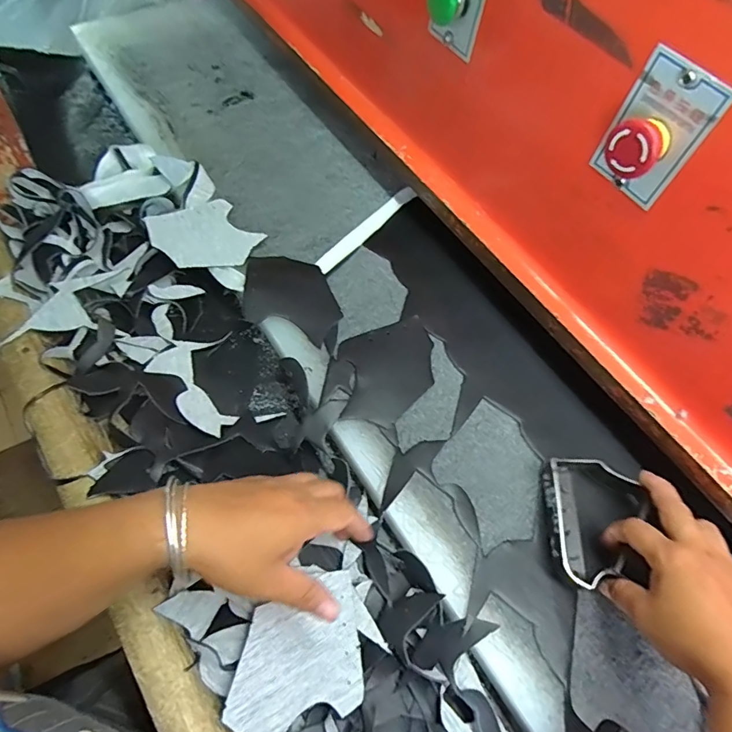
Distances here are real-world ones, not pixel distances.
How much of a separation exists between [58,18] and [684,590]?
1.20 metres

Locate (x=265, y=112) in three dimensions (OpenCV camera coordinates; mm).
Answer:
(-143, -362, 660)

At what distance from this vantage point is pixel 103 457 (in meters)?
0.41

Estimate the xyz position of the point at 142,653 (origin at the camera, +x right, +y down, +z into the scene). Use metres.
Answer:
(-0.166, 0.214, 0.343)

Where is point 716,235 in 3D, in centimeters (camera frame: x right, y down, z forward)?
(24.4, -9.1, 32.1)

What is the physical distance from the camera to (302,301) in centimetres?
52.1

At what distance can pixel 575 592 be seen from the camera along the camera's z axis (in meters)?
0.40

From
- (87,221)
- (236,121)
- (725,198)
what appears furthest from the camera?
(236,121)

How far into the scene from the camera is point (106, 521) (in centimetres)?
28.9

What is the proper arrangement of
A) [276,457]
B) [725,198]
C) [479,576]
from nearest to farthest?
[725,198] < [479,576] < [276,457]

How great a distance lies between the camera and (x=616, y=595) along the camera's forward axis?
1.222 feet

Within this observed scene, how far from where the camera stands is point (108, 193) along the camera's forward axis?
55.3 centimetres

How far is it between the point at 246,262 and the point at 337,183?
0.594 feet

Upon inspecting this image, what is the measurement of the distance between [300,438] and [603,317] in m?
0.31

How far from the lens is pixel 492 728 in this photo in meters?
0.36

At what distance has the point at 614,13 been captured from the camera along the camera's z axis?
12.07 inches

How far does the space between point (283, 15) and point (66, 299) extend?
18.99 inches

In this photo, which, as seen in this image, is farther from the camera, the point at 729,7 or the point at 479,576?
the point at 479,576

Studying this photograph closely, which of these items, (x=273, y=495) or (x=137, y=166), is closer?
(x=273, y=495)

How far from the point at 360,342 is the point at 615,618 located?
34.8cm

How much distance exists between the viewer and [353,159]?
647 mm

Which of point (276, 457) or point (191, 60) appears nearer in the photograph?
point (276, 457)

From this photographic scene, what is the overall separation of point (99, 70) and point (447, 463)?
29.62 inches
